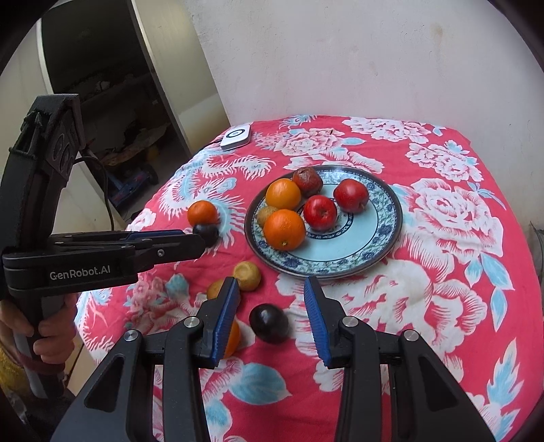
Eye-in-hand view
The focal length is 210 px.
Query: depth check: point (x=356, y=141) vs the shrivelled red fruit at (x=308, y=182), which is farther
Result: Point (x=356, y=141).
Query: What's the depth to the blue-patterned plate at (x=340, y=269)? [cm]
Result: 14.8 cm.
Query: Distance of the red flowered cloth at (x=442, y=221) from the lens? [cm]
Result: 15.5 cm.
Query: Point (x=210, y=236) is how far from the camera? [cm]
Result: 20.6 cm.
Query: Between point (x=127, y=196) and point (x=192, y=333), which is further from where the shot was taken?
Result: Point (x=127, y=196).
